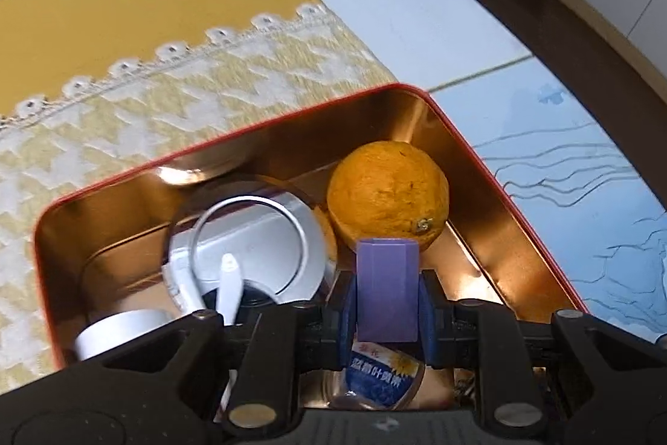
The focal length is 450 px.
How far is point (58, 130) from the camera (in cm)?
22.3
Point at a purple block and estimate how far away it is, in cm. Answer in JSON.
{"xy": [386, 286], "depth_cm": 14.1}
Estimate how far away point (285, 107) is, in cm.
26.5
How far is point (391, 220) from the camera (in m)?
0.181
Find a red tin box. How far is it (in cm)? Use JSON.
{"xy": [244, 135], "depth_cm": 17.9}
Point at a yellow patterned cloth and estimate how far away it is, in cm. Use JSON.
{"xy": [87, 110], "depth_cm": 23.4}
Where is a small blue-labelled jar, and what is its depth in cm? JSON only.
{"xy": [380, 376], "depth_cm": 17.0}
